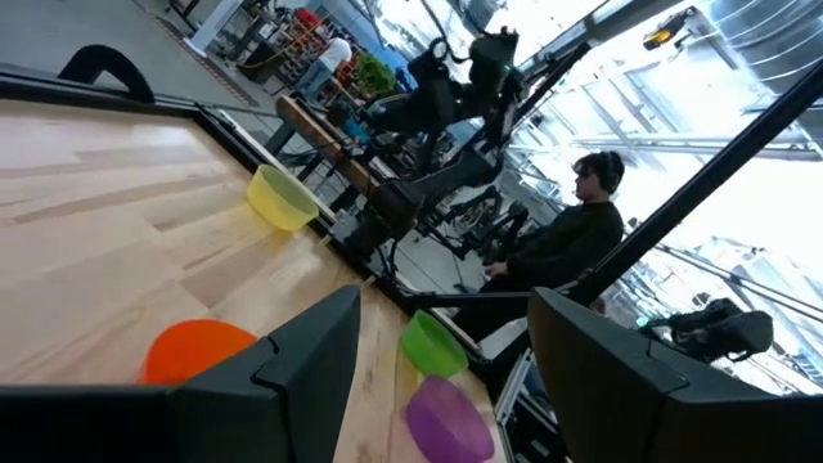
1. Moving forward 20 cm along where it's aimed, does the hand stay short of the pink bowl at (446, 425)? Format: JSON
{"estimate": true}
